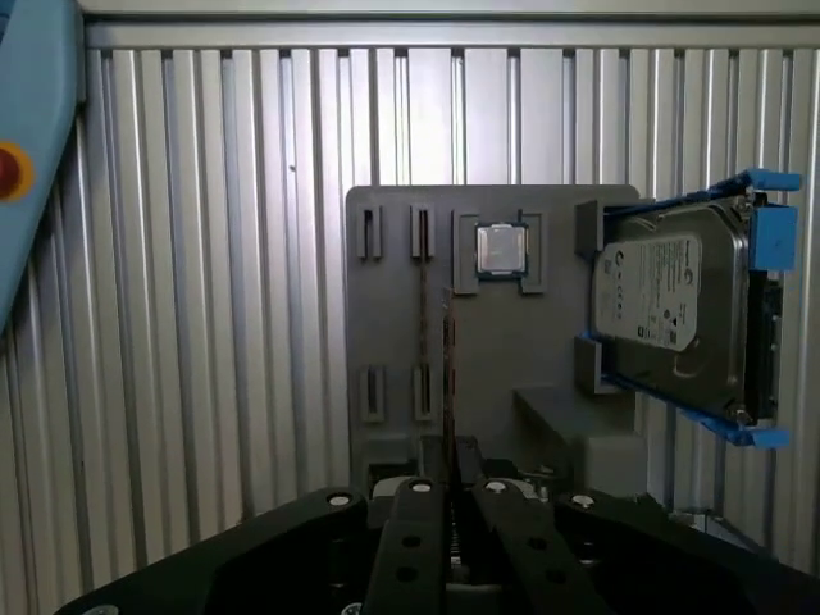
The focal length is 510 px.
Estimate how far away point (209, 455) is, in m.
0.36
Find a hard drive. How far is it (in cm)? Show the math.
Pixel: (666, 301)
Edges: (680, 404), (691, 204)
Span in pixels = √((691 - 680)² + (404 - 204)²) = 200 px
True span ≈ 10.0 cm
Distance from the camera = focal length · true span / span in pixels = 510 · 10.0 / 200 = 25.5 cm
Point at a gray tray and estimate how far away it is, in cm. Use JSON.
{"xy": [513, 372], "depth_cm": 35.9}
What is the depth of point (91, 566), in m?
0.37
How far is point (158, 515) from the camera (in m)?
0.37
